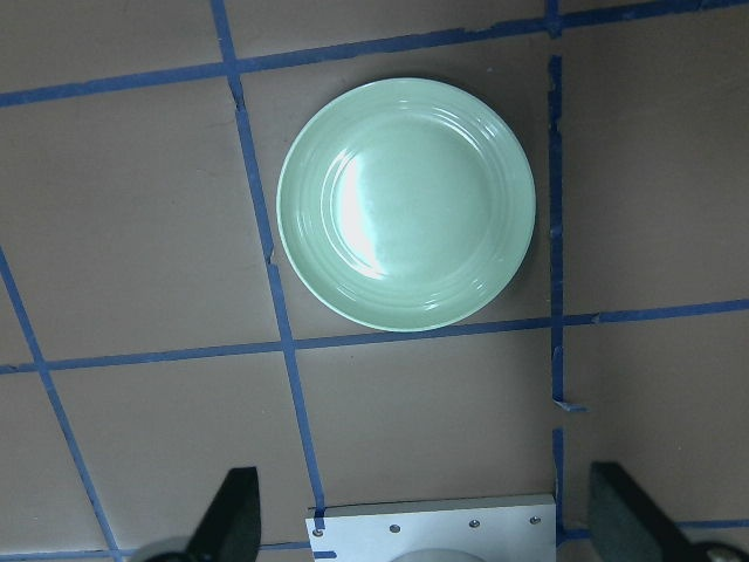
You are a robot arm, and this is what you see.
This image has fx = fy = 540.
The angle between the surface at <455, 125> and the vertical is 75°.
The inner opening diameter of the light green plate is 18.6 cm.
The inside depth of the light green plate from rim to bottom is 1.1 cm.
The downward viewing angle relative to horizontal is 69°.
